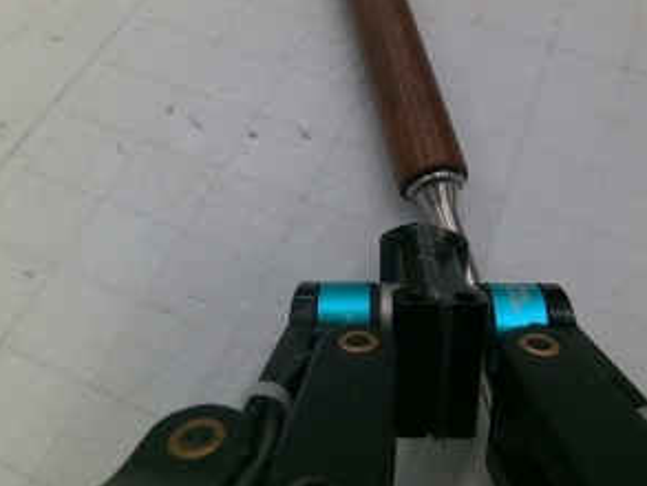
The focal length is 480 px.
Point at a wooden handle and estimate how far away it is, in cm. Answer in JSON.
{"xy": [402, 78], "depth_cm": 12.2}
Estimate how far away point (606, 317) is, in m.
0.11
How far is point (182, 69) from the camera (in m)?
0.14
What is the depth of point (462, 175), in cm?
10.6
